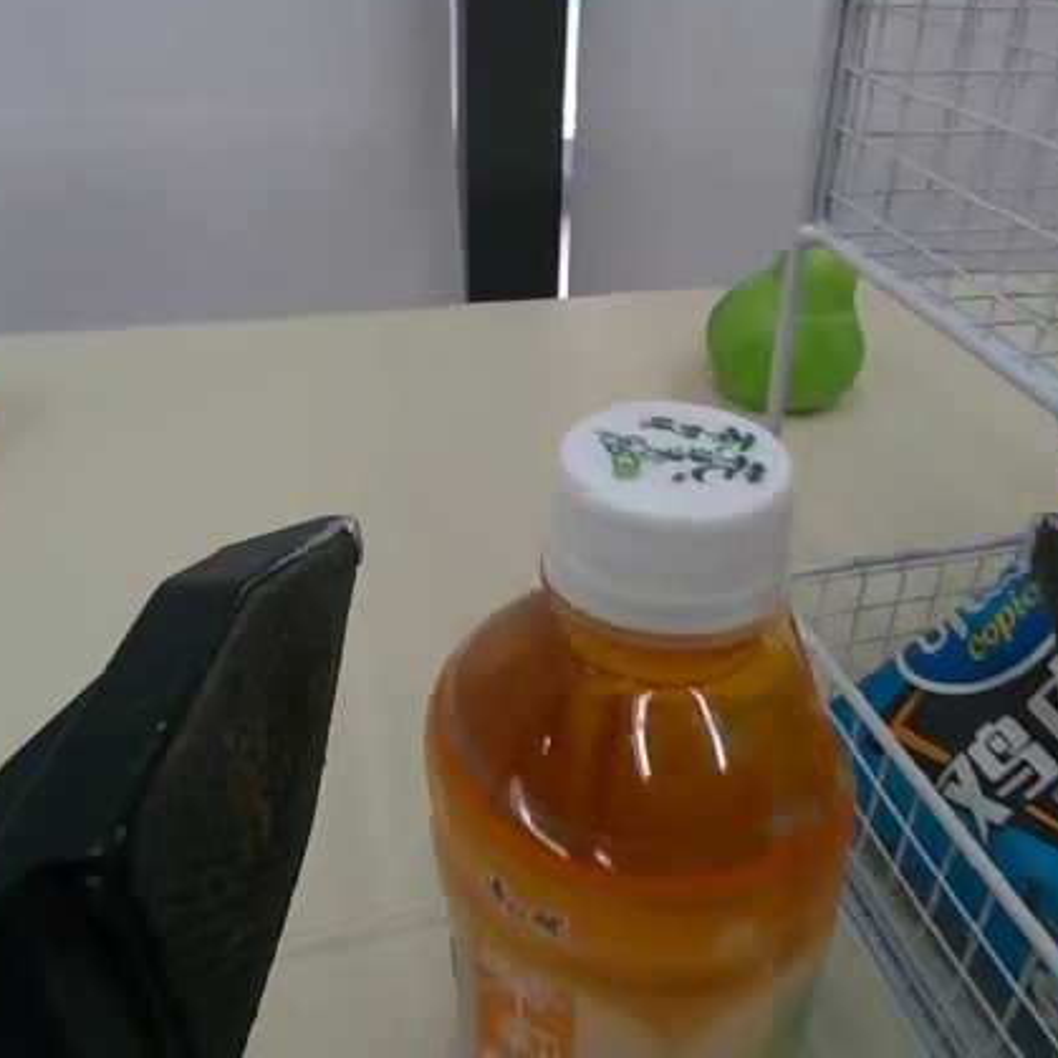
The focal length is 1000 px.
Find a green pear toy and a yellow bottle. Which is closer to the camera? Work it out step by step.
Green pear toy: at (743, 324), depth ≈ 45.8 cm
Yellow bottle: at (637, 768), depth ≈ 12.0 cm
Depths: 12.0 < 45.8
Answer: yellow bottle
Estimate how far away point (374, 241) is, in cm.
70.7
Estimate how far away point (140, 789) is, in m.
0.059
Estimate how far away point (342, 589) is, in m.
0.098
